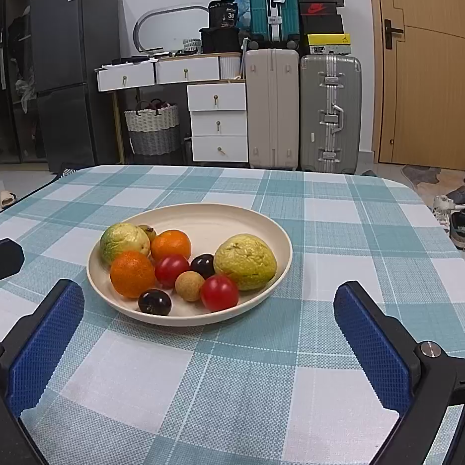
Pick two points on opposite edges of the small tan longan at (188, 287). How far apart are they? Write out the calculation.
Actual size ~ 2.6 cm
Endpoints: (185, 301), (192, 271)
Size in pixels = sqrt((192 - 185)**2 + (301 - 271)**2) = 31 px
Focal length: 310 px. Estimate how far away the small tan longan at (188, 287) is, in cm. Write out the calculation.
Distance from the camera = focal length * actual size / size in pixels = 310 * 2.6 / 31 = 26.0 cm
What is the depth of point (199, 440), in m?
0.14
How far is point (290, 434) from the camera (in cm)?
13.3
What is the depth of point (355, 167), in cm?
172.8
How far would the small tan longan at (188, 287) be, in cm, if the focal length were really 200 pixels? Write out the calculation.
Distance from the camera = focal length * actual size / size in pixels = 200 * 2.6 / 31 = 16.8 cm
